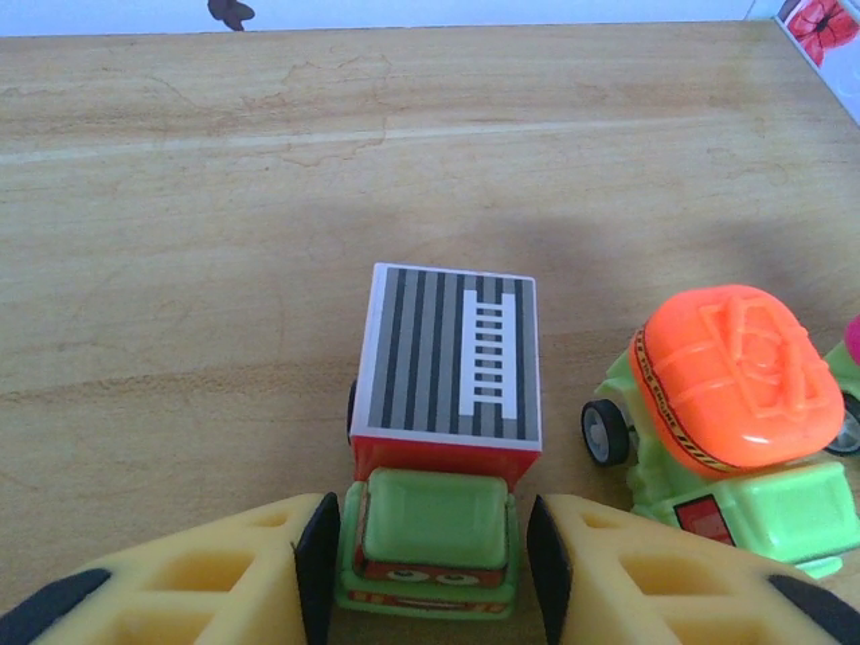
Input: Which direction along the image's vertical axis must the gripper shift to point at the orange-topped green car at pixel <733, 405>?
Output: It's up.
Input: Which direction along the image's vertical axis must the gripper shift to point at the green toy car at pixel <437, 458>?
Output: It's up.
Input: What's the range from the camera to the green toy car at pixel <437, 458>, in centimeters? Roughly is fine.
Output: Maybe 8 cm.
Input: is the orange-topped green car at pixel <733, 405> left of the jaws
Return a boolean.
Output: false
